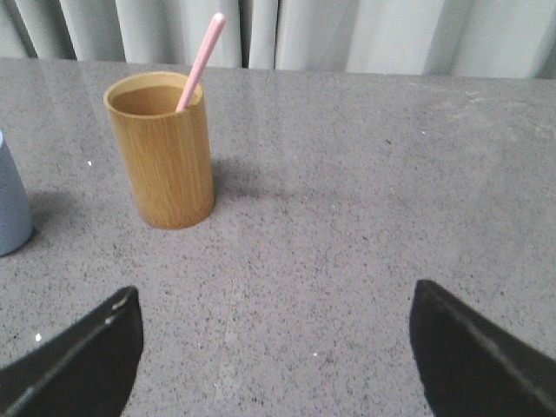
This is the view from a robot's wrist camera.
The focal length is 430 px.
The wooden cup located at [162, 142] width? I'd estimate 7.4 cm.
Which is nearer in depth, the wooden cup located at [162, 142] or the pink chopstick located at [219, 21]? The pink chopstick is closer.
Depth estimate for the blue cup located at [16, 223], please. Approximately 38.9 cm.
